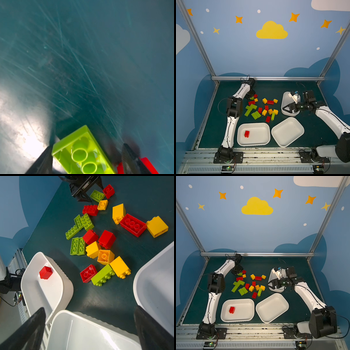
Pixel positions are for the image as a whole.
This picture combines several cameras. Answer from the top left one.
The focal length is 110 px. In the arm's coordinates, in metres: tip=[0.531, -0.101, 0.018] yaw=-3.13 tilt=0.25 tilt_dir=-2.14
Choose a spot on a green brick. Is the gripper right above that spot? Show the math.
Green brick: pixel (81, 154)
Going straight down, the gripper lands at: (86, 149)
Error right in the picture ≈ -0.005 m
Error up in the picture ≈ 0.001 m
Picture right, in the arm's axes = (cos(yaw), sin(yaw)) = (cos(-3.13), sin(-3.13)) = (-1.000, -0.012)
Picture up, in the arm's axes = (-sin(yaw), cos(yaw)) = (0.012, -1.000)
Move = error right × picture right + error up × picture up = -0.005 × (-1.000, -0.012) + 0.001 × (0.012, -1.000) = (0.005, -0.001) m
Target = tip + move = (0.531, -0.101) + (0.005, -0.001) = (0.536, -0.102) m
Distance to move = √(0.005² + (-0.001)²) = 0.005 m
Lined up (within 0.02 m)? 0.005 < 0.02, so yes
